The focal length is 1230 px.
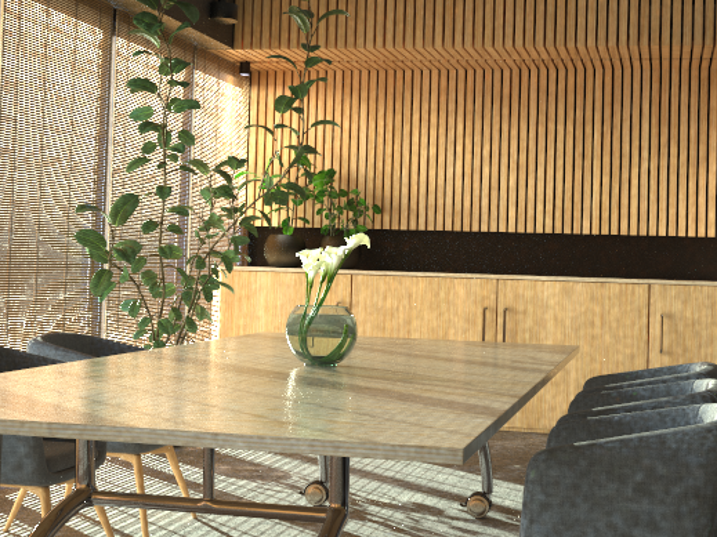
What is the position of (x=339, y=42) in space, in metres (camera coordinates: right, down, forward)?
(-0.16, -1.83, 9.83)

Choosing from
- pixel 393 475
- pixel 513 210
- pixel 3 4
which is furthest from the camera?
pixel 513 210

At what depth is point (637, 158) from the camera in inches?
408

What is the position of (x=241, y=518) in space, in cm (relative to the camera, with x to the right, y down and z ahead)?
(-61, 130, 646)

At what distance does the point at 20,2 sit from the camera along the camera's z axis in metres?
7.25

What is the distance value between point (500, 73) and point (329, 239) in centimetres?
209

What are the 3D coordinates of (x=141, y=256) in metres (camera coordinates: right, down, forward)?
(-1.59, -0.09, 9.06)

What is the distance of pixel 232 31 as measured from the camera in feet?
33.0

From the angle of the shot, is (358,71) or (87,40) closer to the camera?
(87,40)

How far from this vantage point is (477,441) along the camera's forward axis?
10.2 feet

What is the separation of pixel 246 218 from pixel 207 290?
2.34 feet

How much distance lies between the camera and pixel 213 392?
3917 millimetres

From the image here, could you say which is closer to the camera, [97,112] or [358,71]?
[97,112]

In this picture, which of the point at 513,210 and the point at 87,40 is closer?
the point at 87,40

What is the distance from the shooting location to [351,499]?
23.1 ft

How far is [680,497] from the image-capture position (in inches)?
138

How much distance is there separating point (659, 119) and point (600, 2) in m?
1.60

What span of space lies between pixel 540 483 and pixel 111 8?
589 cm

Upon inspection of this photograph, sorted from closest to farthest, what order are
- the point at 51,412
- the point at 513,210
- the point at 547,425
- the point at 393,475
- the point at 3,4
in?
1. the point at 51,412
2. the point at 3,4
3. the point at 393,475
4. the point at 547,425
5. the point at 513,210

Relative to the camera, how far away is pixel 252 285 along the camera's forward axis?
10569mm

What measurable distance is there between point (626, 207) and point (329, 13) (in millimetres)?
3457

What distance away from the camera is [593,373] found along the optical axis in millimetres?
9863

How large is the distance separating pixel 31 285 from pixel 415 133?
4.35 meters
